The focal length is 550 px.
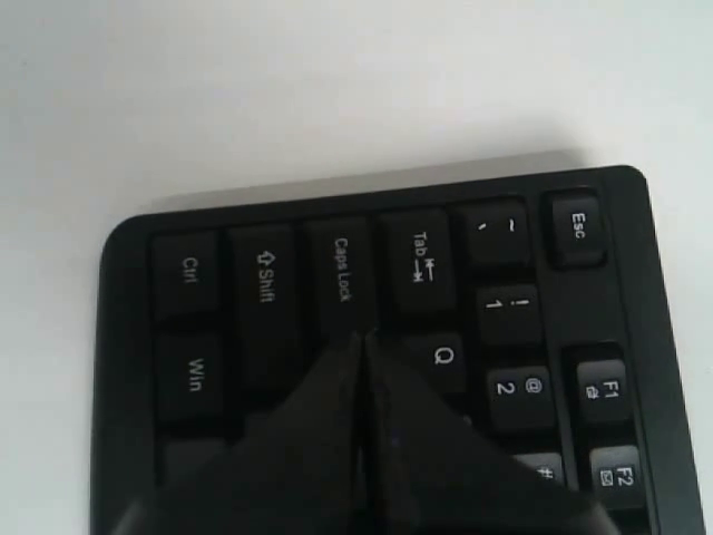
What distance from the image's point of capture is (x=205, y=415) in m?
0.129

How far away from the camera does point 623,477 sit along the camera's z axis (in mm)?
124

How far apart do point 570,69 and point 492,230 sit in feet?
0.195

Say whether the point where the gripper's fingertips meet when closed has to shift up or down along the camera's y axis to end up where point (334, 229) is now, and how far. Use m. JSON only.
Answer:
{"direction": "up", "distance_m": 0.037}

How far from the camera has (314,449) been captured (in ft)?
0.230

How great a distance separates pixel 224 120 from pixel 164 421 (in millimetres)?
81

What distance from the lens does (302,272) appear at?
133 millimetres

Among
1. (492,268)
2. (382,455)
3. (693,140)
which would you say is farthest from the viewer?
(693,140)

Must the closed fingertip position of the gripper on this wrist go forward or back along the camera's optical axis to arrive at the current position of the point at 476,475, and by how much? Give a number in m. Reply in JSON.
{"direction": "back", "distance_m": 0.058}

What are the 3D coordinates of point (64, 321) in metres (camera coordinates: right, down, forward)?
(-0.078, 0.021, 0.148)

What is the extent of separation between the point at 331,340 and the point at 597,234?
0.224 feet

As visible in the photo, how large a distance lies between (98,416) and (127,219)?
0.052 metres

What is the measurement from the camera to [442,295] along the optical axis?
131 mm

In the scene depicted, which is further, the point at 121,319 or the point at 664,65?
the point at 664,65

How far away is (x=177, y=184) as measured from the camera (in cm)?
15.4

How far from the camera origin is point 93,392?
0.449ft

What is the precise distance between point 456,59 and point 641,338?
0.089m

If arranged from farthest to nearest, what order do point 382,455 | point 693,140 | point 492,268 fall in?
1. point 693,140
2. point 492,268
3. point 382,455

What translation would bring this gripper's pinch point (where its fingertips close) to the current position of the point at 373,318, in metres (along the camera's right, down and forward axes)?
(0.003, -0.016, 0.010)

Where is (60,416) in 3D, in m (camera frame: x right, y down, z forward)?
(-0.077, 0.045, 0.145)

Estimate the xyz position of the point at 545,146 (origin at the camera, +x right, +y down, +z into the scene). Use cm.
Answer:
(5.3, -2.7, 15.5)

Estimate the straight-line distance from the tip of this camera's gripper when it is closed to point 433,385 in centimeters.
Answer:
1.8

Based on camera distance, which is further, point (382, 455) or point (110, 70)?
point (110, 70)

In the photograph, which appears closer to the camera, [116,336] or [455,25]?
[116,336]

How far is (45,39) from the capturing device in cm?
15.9

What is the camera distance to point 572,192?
0.442ft

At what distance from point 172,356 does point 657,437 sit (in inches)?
4.50
